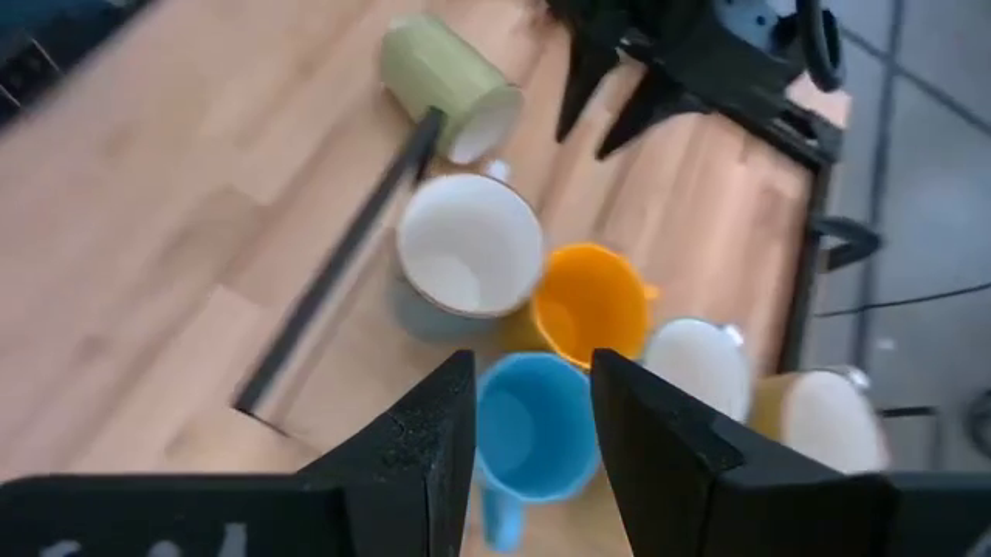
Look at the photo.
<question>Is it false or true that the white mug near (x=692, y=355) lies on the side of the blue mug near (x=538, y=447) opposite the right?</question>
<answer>false</answer>
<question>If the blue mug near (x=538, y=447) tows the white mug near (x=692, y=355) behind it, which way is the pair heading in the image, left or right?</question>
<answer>left</answer>
